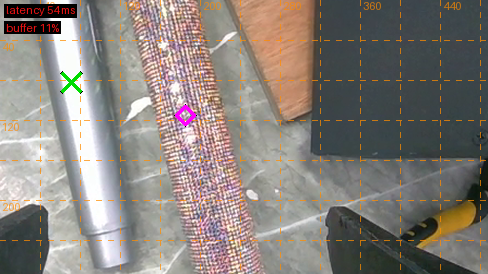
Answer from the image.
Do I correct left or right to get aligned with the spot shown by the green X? Left.
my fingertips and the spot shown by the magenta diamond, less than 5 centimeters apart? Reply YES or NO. NO.
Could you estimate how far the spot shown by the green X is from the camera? ~25.7 centimeters.
